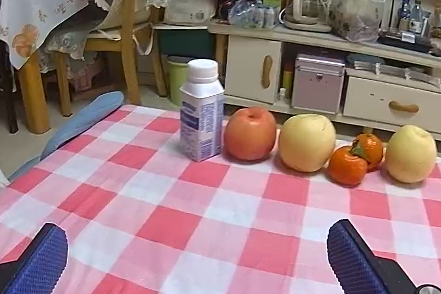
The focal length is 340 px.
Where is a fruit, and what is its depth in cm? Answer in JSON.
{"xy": [250, 134], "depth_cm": 45.3}
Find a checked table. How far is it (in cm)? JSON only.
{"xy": [253, 265], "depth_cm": 30.9}
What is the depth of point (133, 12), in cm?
137.9
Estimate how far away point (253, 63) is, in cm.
149.0
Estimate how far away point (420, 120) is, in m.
1.29
